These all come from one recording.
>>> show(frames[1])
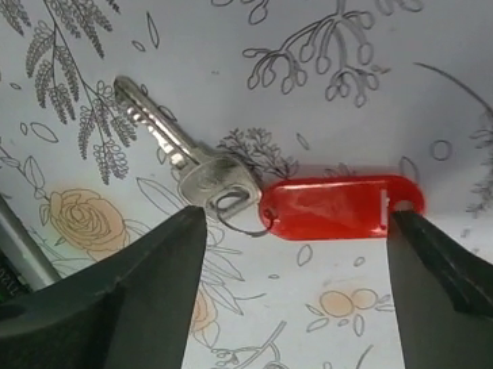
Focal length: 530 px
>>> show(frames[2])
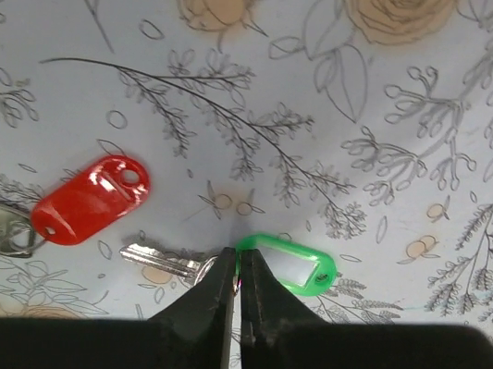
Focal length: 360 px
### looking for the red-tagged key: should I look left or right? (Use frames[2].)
Left

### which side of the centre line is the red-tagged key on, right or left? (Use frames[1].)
Right

